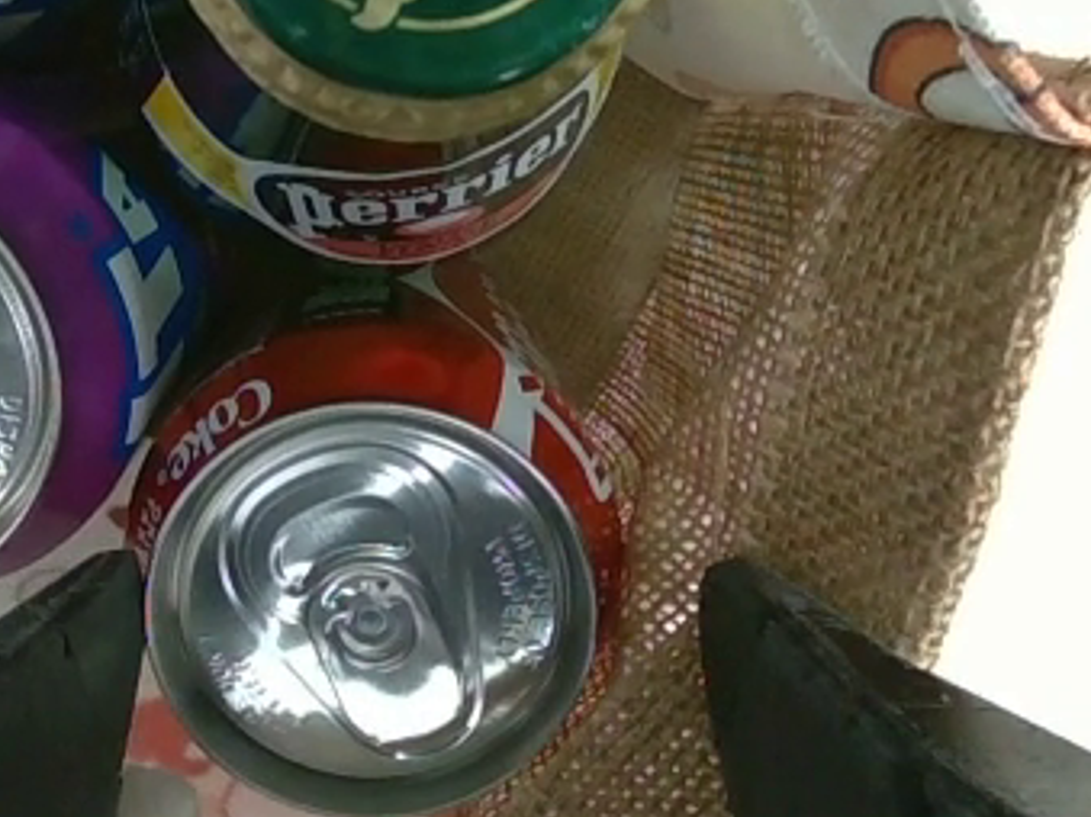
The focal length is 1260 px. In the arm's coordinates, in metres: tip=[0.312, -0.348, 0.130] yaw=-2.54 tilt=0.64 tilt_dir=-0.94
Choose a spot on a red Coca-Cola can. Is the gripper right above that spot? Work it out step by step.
Red Coca-Cola can: pixel (378, 525)
Where the gripper would land: (426, 591)
Gap right in the picture ≈ -0.005 m
Gap up in the picture ≈ 0.010 m
Picture right, in the arm's axes = (cos(yaw), sin(yaw)) = (cos(-2.54), sin(-2.54)) = (-0.824, -0.566)
Picture up, in the arm's axes = (-sin(yaw), cos(yaw)) = (0.566, -0.824)
Move = gap right × picture right + gap up × picture up = -0.005 × (-0.824, -0.566) + 0.010 × (0.566, -0.824) = (0.010, -0.005) m
Target = tip + move = (0.312, -0.348) + (0.010, -0.005) = (0.322, -0.353) m
Distance to move = √(0.010² + (-0.005)²) = 0.011 m
Lined up (within 0.02 m)? 0.011 < 0.02, so yes
